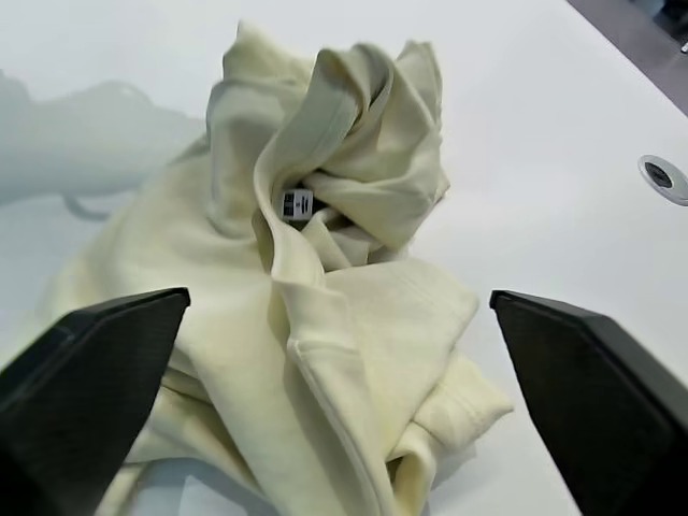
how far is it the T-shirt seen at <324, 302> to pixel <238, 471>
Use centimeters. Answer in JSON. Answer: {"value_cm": 7.8}
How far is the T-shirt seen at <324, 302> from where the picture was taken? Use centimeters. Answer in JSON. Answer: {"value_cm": 11.4}
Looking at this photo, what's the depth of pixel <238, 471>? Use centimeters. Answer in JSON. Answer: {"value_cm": 12.9}
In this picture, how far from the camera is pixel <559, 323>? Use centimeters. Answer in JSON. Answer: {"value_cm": 7.1}
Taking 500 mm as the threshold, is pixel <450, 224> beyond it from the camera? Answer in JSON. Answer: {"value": false}
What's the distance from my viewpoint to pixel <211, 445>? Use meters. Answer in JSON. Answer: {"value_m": 0.131}
